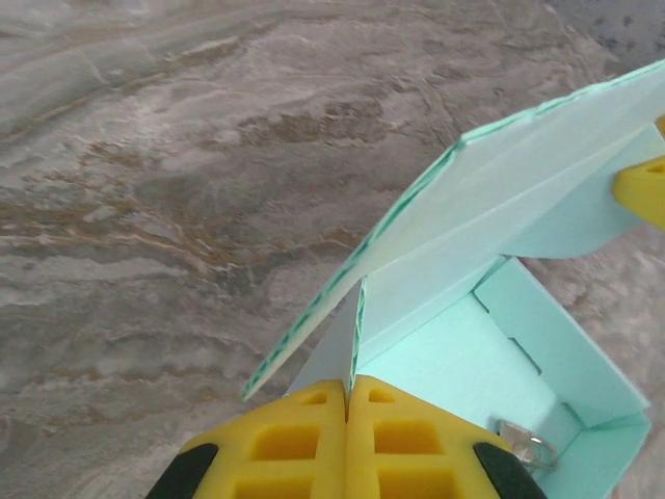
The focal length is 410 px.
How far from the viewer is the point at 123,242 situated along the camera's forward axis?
21.7 centimetres

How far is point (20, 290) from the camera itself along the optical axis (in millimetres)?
192

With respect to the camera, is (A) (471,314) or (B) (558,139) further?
(A) (471,314)

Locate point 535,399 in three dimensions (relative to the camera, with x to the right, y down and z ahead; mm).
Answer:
(113, 85, 230)

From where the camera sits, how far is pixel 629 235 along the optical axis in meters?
0.336

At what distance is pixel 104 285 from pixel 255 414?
0.548 ft

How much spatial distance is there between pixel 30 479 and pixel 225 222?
145mm

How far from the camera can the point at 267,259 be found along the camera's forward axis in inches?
9.29

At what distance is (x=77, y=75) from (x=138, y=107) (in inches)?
1.79

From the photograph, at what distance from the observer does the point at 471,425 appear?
0.224ft

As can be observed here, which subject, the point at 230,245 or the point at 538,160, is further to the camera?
the point at 230,245

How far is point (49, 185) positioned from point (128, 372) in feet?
0.380

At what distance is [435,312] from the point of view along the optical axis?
0.234 meters

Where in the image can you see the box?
(457, 261)

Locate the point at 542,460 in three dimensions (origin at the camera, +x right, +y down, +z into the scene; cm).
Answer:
(10.9, 11.1, 21.3)

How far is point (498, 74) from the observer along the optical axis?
0.404 m

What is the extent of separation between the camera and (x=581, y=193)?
0.167m
